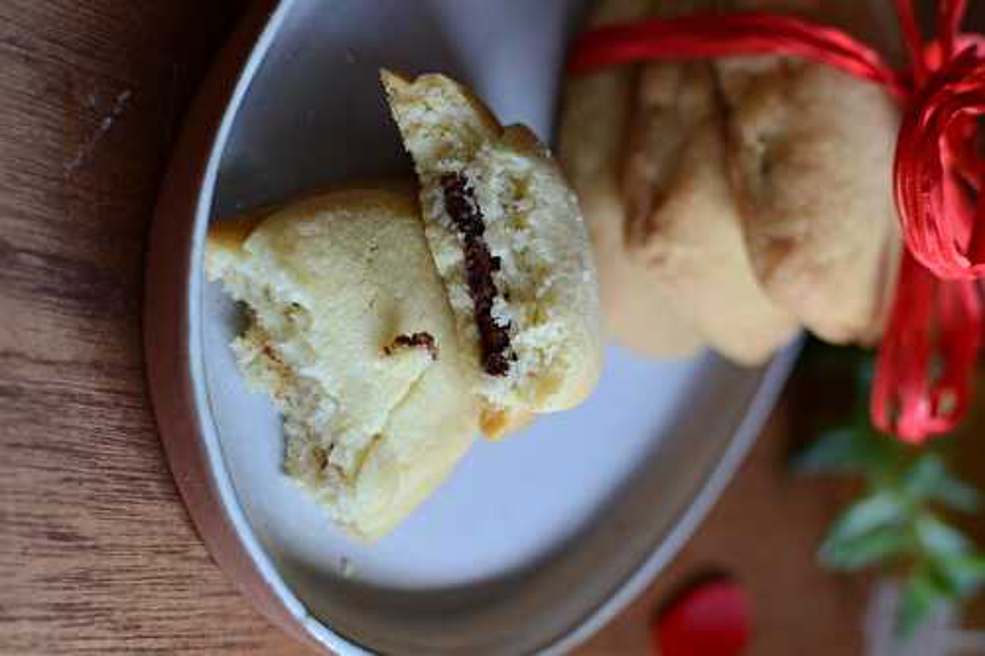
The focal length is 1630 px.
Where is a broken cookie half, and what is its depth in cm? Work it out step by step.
Location: (501, 249)
Opposite edges: (438, 75), (560, 406)
Apparent size = sqrt((560 - 438)**2 + (406 - 75)**2) = 353 px
Actual size ~ 5.0 cm
Depth = focal length * actual size / apparent size = 1630 * 5.0 / 353 = 23.1 cm
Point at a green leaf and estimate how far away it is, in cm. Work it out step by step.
Location: (865, 548)
Opposite edges: (822, 558), (909, 540)
Apparent size = sqrt((909 - 822)**2 + (558 - 540)**2) = 89 px
Actual size ~ 1.9 cm
Depth = focal length * actual size / apparent size = 1630 * 1.9 / 89 = 34.8 cm
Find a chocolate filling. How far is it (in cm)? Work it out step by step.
Location: (477, 272)
Opposite edges: (456, 174), (501, 375)
Apparent size = sqrt((501 - 456)**2 + (375 - 174)**2) = 206 px
Actual size ~ 2.9 cm
Depth = focal length * actual size / apparent size = 1630 * 2.9 / 206 = 22.9 cm
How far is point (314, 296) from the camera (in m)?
0.224
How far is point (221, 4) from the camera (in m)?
0.239
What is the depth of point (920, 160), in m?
0.233
